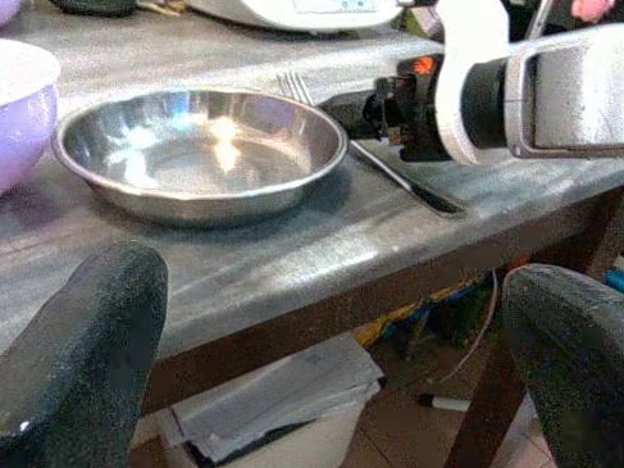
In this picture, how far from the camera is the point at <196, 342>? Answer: About 207 mm
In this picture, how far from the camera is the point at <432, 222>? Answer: About 282 mm
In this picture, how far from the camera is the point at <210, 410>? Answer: About 697 mm
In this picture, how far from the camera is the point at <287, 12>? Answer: About 604 mm
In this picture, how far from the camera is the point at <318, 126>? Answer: About 329 mm
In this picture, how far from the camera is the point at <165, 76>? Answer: About 465 mm
